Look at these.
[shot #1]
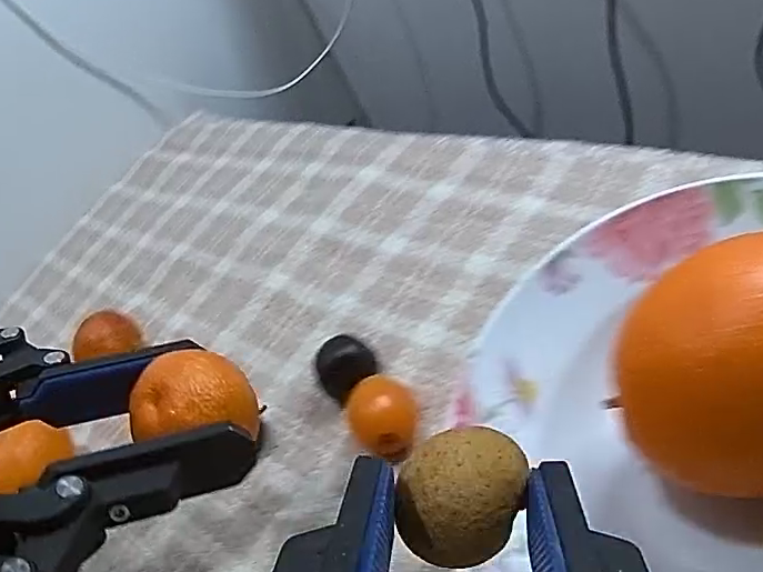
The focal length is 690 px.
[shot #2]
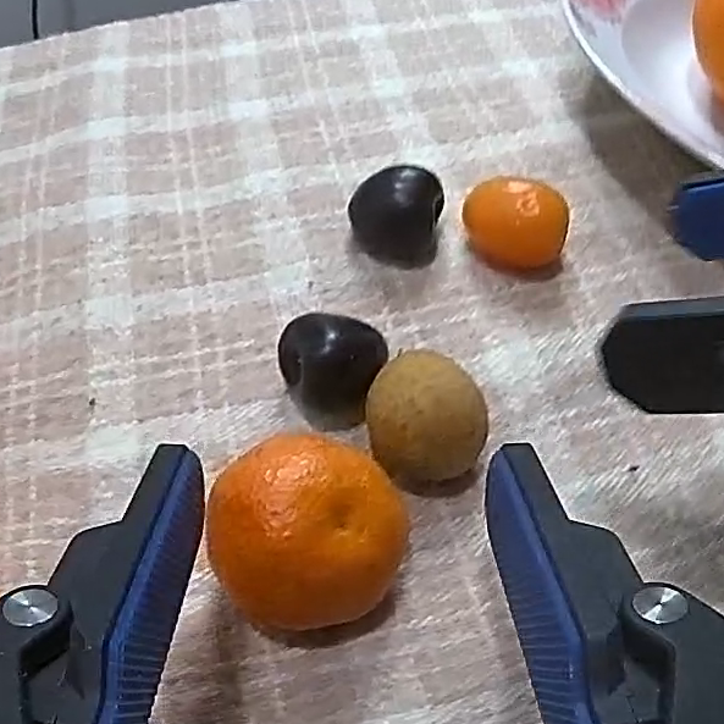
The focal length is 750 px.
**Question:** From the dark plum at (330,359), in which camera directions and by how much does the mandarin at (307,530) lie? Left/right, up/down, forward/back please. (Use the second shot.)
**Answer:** Left by 0.1 inches; down by 1.0 inches; back by 1.5 inches.

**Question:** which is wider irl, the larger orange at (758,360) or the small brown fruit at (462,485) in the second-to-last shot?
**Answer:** The larger orange.

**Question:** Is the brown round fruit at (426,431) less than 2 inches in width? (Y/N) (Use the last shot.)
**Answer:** Y.

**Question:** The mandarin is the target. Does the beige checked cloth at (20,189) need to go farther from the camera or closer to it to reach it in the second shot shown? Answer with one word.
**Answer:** Closer.

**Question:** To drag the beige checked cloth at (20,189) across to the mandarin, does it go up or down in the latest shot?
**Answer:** Down.

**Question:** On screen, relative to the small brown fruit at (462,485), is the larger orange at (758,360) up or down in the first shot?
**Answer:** Up.

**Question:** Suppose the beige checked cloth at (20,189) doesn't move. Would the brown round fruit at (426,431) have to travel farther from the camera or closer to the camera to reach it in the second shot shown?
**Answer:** Farther.

